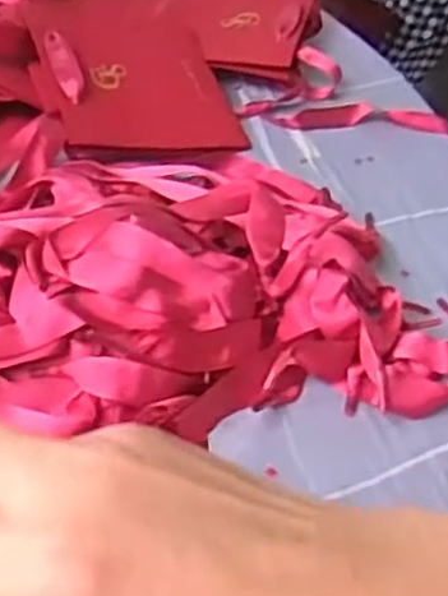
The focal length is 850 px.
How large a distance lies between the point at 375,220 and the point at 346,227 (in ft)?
0.308

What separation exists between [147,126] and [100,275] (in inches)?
7.36

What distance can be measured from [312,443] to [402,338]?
8.1 centimetres

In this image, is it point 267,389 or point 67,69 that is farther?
point 67,69

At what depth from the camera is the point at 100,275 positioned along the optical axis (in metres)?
0.419

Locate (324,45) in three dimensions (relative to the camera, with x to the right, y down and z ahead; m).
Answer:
(0.080, -0.204, 0.708)

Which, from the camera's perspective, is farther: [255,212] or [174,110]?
[174,110]

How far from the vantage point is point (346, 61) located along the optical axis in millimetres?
702

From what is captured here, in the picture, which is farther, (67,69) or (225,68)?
(225,68)

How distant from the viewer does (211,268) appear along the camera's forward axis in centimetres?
43.7

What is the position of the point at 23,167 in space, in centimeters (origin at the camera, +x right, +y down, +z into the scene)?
(-12.4, -8.1, 51.8)

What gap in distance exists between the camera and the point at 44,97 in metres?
0.565

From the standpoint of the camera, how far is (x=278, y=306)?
0.451m

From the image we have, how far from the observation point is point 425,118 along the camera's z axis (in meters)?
0.645

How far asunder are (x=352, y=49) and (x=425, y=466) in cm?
40.8

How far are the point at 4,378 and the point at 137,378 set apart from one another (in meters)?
0.066

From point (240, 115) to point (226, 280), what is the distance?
0.812 ft

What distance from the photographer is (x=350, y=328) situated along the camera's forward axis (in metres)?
0.435

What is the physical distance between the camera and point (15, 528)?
0.495 feet

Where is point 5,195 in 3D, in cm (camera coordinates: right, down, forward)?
(-13.2, -6.2, 50.4)

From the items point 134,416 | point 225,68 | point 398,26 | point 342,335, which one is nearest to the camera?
point 134,416

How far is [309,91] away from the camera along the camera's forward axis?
66.4cm

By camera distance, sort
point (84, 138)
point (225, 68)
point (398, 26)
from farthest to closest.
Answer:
1. point (398, 26)
2. point (225, 68)
3. point (84, 138)
